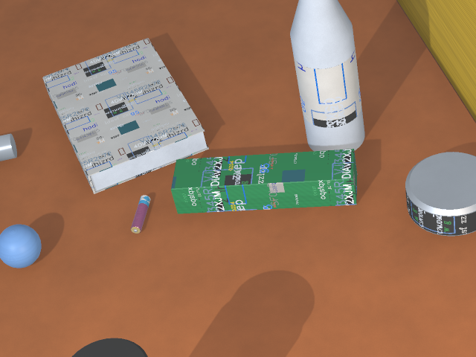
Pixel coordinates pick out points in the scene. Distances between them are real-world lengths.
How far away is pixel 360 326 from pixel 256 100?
13.30 inches

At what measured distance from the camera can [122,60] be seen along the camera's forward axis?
1292 millimetres

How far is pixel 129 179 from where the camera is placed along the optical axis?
1.183m

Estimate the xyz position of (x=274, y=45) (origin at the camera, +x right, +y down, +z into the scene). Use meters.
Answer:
(0.042, -0.153, 1.310)

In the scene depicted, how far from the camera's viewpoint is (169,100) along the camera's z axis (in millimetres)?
1226

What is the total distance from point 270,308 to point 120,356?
0.778ft

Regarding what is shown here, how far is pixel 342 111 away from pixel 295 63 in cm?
6.7

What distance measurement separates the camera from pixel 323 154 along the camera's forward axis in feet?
3.646

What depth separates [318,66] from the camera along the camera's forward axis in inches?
42.49

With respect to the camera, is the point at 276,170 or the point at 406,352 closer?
the point at 406,352

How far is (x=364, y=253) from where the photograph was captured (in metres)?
1.058

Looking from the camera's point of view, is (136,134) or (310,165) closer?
(310,165)

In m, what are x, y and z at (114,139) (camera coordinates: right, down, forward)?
(-0.130, -0.041, 1.194)

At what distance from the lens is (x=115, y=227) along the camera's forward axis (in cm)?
113.7

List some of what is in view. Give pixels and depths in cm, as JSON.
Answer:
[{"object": "box", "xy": [265, 181], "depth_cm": 109.7}, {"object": "battery", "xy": [140, 214], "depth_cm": 113.0}]

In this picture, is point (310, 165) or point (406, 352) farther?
point (310, 165)

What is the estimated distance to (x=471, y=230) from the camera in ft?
3.435

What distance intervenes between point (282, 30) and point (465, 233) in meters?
0.393
